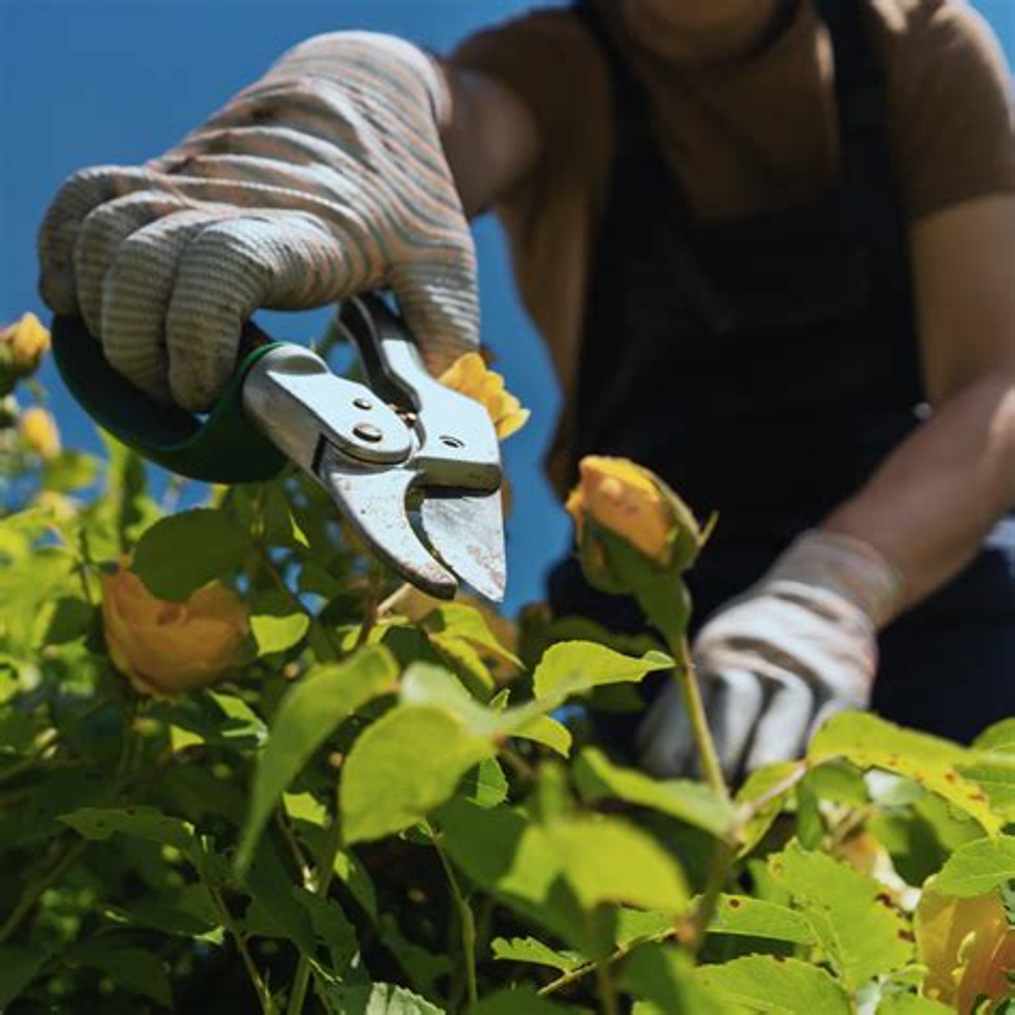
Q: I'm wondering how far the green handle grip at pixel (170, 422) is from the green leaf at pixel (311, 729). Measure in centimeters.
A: About 30.5cm
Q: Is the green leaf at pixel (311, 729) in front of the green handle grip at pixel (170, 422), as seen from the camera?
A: Yes
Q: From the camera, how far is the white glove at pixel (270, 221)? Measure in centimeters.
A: About 73.2cm
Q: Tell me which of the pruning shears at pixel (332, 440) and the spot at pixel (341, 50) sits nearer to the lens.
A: The pruning shears at pixel (332, 440)
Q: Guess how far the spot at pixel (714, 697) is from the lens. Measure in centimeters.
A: About 94.7cm
